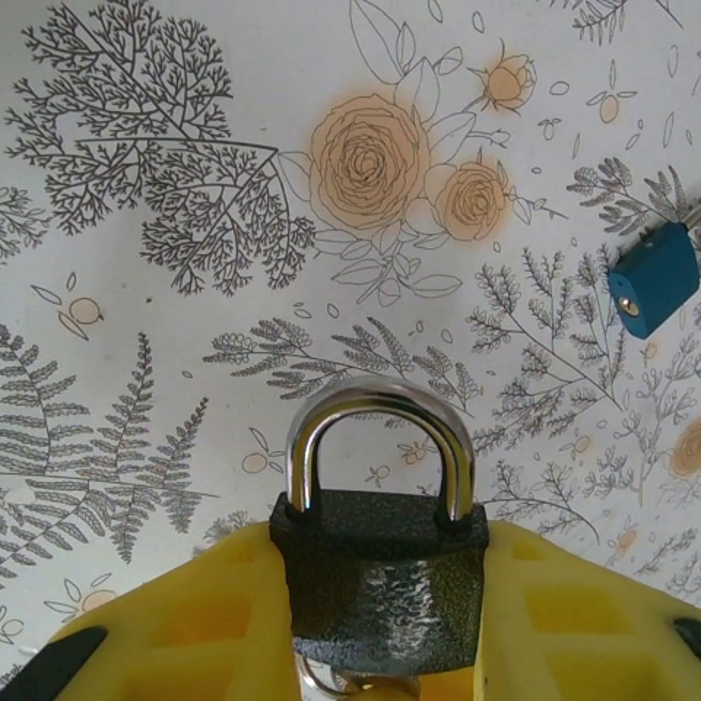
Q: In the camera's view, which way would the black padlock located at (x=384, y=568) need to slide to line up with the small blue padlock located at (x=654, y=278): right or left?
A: right
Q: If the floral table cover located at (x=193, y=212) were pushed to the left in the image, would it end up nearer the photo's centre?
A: no
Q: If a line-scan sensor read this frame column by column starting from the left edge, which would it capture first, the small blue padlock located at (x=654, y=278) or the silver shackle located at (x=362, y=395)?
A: the silver shackle
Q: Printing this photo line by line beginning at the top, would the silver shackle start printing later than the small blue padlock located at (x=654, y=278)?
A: yes
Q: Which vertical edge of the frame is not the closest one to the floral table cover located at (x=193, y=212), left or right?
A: right
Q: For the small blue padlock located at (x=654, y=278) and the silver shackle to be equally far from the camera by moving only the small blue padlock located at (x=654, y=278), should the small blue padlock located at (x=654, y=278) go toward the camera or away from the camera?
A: toward the camera
